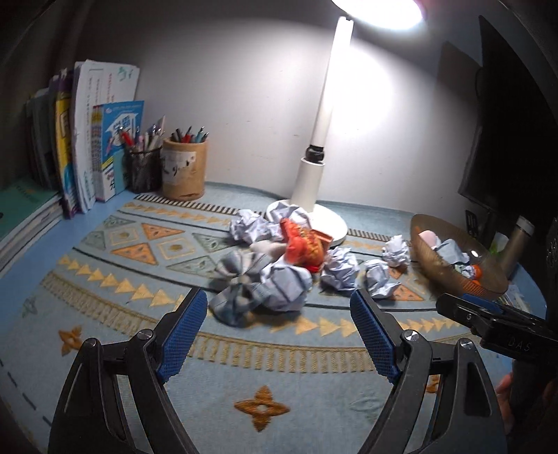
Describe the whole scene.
A desk with a blue patterned covering has a pile of crumpled, paper-like items in the middle, including one red-orange piece. Books and pen holders stand at the back left, a white lamp lights the wall behind, and a brown container lies tipped over on the right. Two dark gripper fingers reach in from the bottom edge.

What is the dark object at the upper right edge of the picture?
A dark, flat panel, like a monitor

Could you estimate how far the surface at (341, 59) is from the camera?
26.6 cm from the camera.

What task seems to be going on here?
Clearing crumpled litter off a desk

